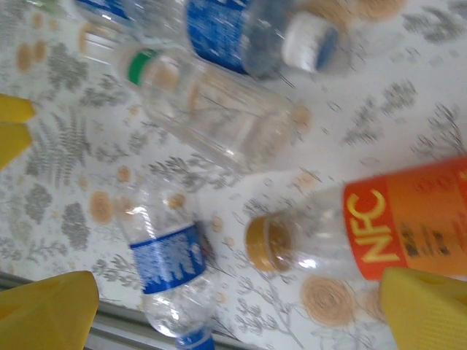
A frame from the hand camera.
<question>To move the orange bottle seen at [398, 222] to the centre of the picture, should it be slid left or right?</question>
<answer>Left.</answer>
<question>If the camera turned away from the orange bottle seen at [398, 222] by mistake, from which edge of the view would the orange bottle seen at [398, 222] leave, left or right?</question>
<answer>Right.</answer>
